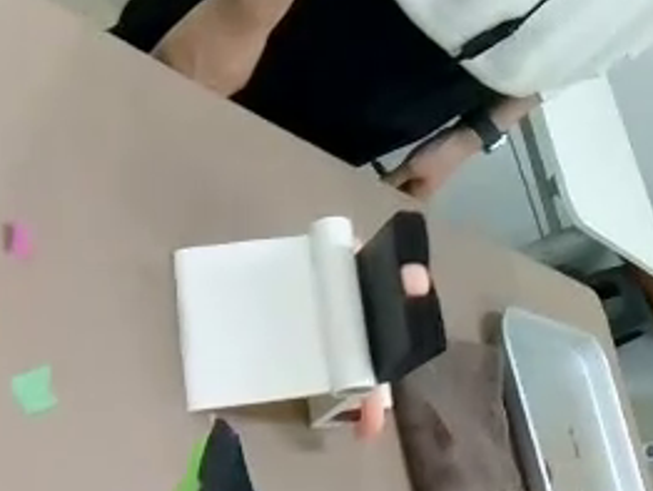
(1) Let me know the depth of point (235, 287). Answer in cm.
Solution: 57.0 cm
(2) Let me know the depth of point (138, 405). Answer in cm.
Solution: 49.7 cm
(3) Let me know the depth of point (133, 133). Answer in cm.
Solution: 58.0 cm
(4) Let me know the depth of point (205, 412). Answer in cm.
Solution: 53.8 cm
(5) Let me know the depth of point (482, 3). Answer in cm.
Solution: 84.4 cm
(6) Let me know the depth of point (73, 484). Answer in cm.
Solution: 43.9 cm
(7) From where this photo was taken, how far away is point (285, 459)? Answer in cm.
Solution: 58.0 cm
